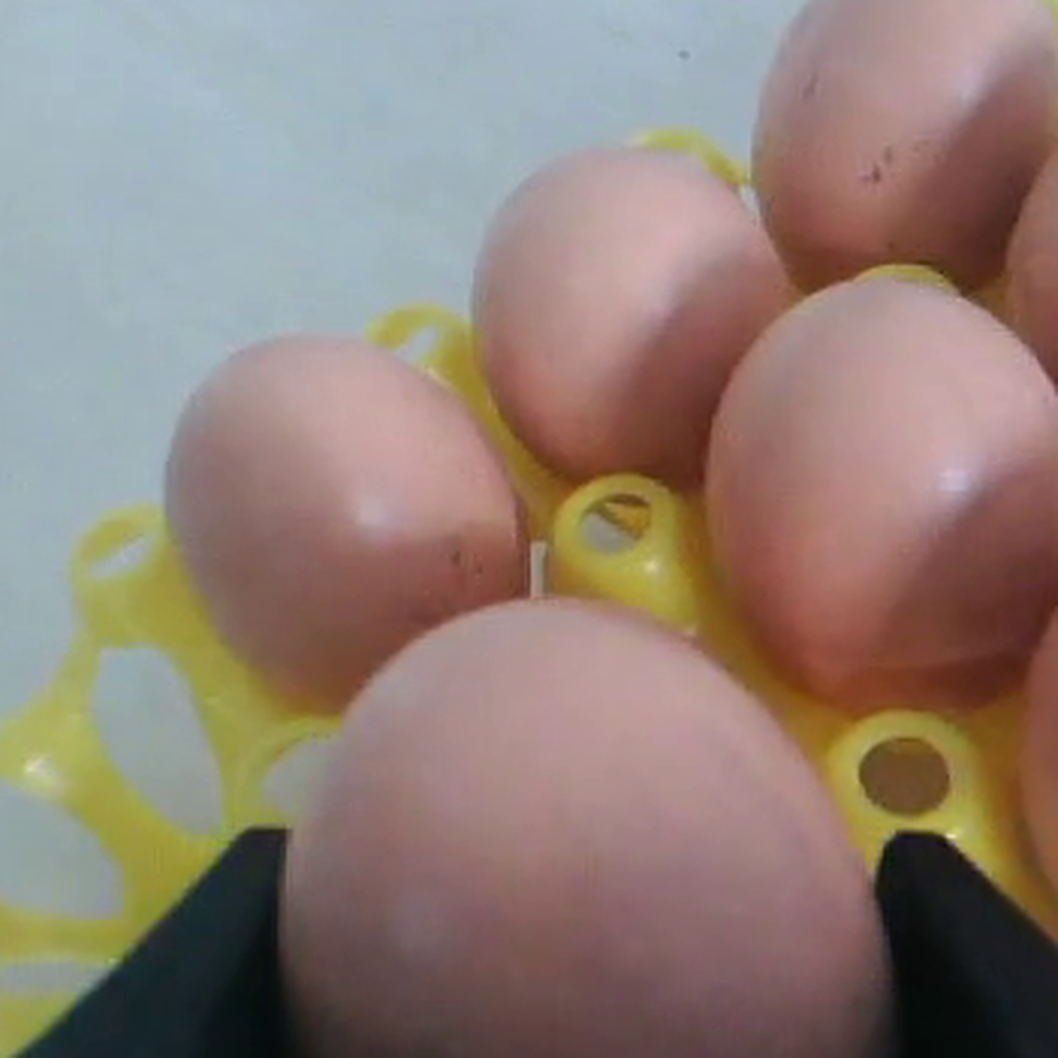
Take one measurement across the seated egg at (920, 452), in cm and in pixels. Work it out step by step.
Actual size ≈ 4.3 cm
Opposite edges: (787, 664), (999, 328)
Size in the image = √((999 - 787)² + (664 - 328)²) = 397 px
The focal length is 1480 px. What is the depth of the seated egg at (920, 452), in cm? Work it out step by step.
Depth = focal length · actual size / size in the image = 1480 · 4.3 / 397 = 16.0 cm
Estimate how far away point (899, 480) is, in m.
0.151
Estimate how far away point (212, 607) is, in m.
0.178
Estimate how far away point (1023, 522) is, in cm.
15.5
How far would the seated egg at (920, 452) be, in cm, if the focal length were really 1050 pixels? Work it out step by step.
Depth = focal length · actual size / size in the image = 1050 · 4.3 / 397 = 11.4 cm
